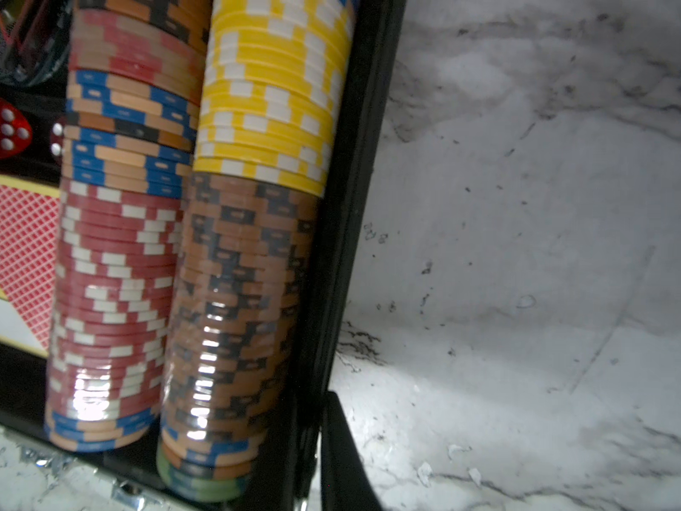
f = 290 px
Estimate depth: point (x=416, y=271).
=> About 0.109 m.
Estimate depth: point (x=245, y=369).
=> About 0.071 m.
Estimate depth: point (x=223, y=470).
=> About 0.073 m.
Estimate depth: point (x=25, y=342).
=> About 0.106 m.
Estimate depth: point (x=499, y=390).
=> About 0.111 m.
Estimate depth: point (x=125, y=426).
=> About 0.079 m.
